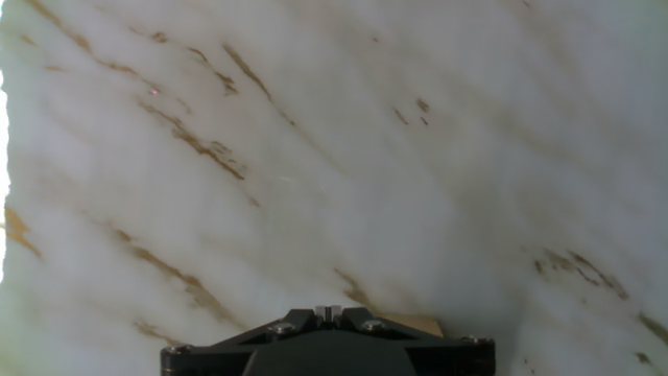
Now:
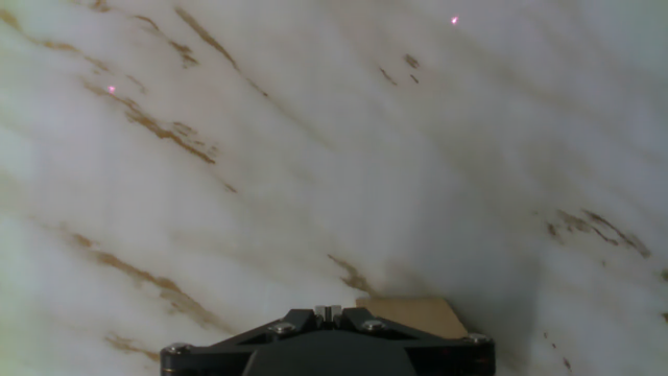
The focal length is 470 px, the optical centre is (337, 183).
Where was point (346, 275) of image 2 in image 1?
[348, 288]
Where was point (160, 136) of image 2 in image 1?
[199, 152]
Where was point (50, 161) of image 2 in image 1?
[104, 165]
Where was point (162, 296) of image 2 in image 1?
[187, 290]
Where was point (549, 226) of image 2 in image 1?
[536, 262]
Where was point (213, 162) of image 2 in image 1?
[242, 178]
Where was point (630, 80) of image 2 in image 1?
[621, 139]
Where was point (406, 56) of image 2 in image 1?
[418, 101]
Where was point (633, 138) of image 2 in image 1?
[619, 190]
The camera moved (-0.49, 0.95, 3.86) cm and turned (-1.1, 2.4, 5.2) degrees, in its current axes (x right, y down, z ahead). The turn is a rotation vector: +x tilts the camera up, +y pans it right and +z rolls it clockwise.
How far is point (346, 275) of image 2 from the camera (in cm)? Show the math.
Same point in image 1: (348, 288)
Lens distortion: small
With the camera's turn undone = (348, 288) rotated by (1.1, -2.4, -5.2) degrees = (337, 278)
Shift in x = 337 - 346 = -9 px, too small to triangulate
Depth: about 30.4 cm
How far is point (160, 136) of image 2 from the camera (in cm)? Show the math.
Same point in image 1: (199, 152)
Lens distortion: small
With the camera's turn undone = (199, 152) rotated by (1.1, -2.4, -5.2) degrees = (174, 156)
Shift in y = 156 - 136 = 20 px
Pixels from centre = 156 - 183 = -27 px
Depth = (focal length * move down - pixels from centre * move ahead) / shift = (470 * 0.95 - (-27) * 3.86) / 20 = (446.5 - (-104.22)) / 20 = 550.72 / 20 = 27.5 cm
